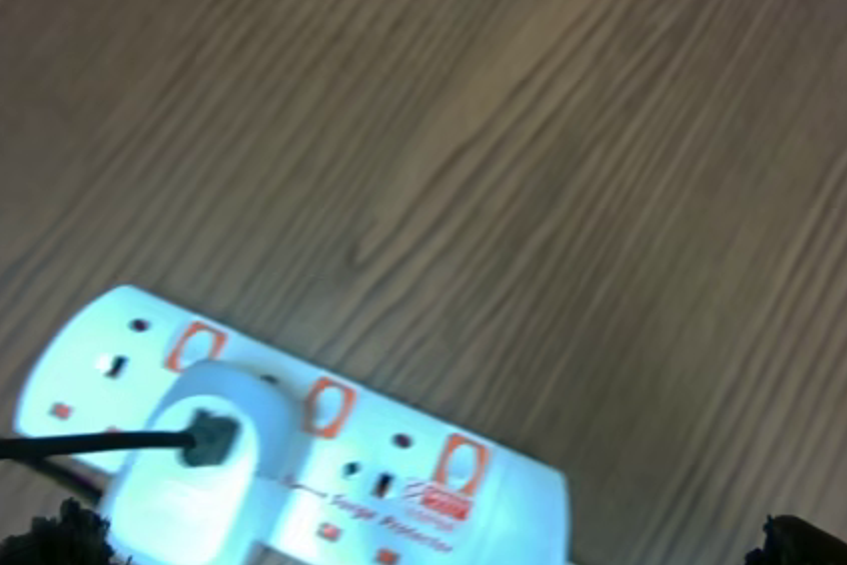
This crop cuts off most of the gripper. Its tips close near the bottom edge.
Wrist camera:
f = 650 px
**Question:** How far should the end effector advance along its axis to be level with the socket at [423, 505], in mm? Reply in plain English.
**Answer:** Still 109 millimetres.

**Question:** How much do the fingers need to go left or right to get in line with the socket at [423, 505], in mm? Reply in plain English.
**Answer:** Roughly 9 millimetres left for the socket at [423, 505].

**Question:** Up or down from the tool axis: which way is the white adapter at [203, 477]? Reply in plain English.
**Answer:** The gripper should go down.

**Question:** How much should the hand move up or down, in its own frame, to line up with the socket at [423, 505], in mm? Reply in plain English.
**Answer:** Shift 88 millimetres down.

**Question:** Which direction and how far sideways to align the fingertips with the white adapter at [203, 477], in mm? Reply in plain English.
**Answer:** For the white adapter at [203, 477]: 76 millimetres left.

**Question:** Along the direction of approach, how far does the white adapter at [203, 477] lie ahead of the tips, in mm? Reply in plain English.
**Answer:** Around 88 millimetres forward.

